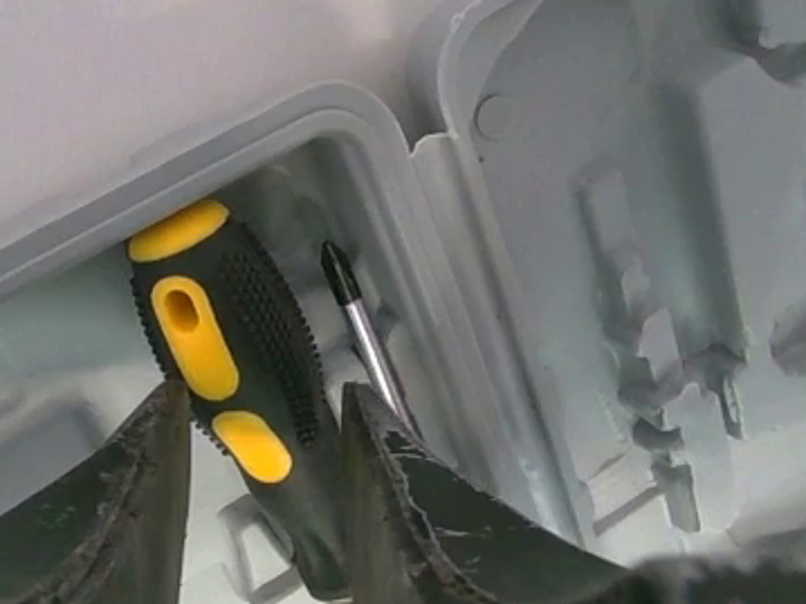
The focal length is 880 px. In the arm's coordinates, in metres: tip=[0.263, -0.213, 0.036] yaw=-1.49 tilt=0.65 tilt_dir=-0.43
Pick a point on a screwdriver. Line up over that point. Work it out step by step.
Screwdriver: pixel (227, 346)
Where the gripper would land: (263, 406)
Offset right in the picture: about -0.006 m
Offset up in the picture: about 0.013 m
Picture right, in the arm's axes = (cos(yaw), sin(yaw)) = (cos(-1.49), sin(-1.49)) = (0.081, -0.997)
Picture up, in the arm's axes = (-sin(yaw), cos(yaw)) = (0.997, 0.081)
Move = offset right * picture right + offset up * picture up = -0.006 * (0.081, -0.997) + 0.013 * (0.997, 0.081) = (0.012, 0.007) m
Target = tip + move = (0.263, -0.213) + (0.012, 0.007) = (0.275, -0.206) m
Distance to move = sqrt(0.012^2 + 0.007^2) = 0.014 m
Lined up before moving (within 0.02 m)? 0.014 < 0.02, so yes
